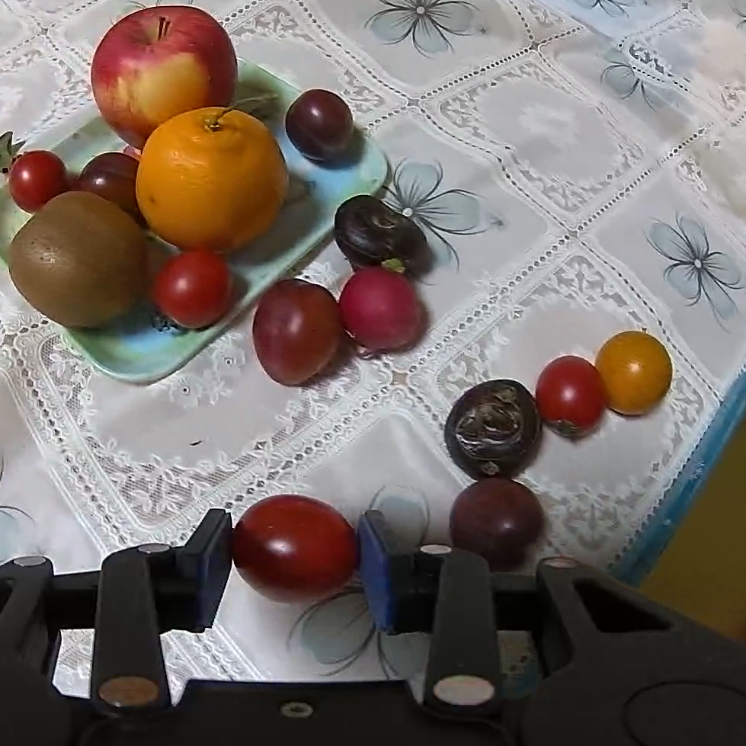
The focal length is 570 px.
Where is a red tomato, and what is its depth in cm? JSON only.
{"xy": [295, 549], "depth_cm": 14.2}
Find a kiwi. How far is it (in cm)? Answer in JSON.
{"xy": [79, 253], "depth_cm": 21.2}
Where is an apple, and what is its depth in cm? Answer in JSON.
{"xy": [168, 60], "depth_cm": 22.2}
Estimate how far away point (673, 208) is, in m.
0.289
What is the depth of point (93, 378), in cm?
23.5
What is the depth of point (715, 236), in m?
0.285
